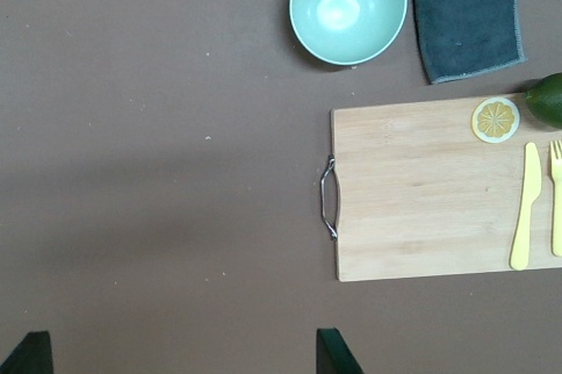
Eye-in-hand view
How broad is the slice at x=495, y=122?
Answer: 6.0cm, roughly.
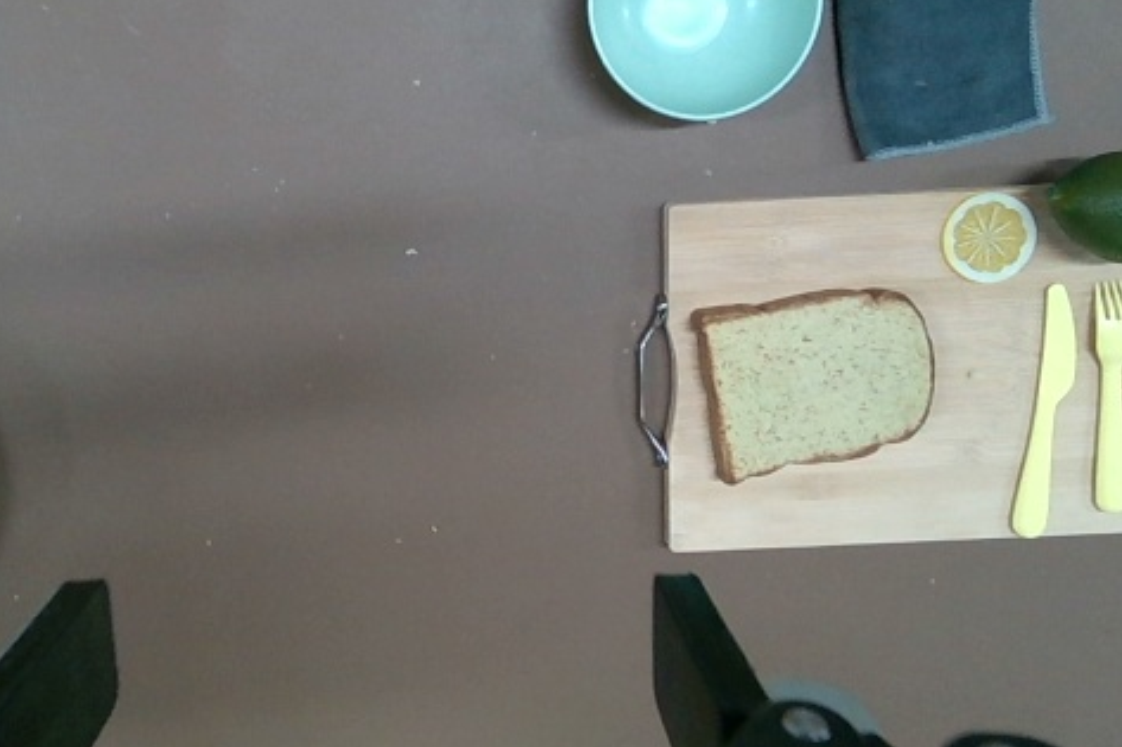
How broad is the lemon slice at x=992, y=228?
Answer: 5.9cm, roughly.
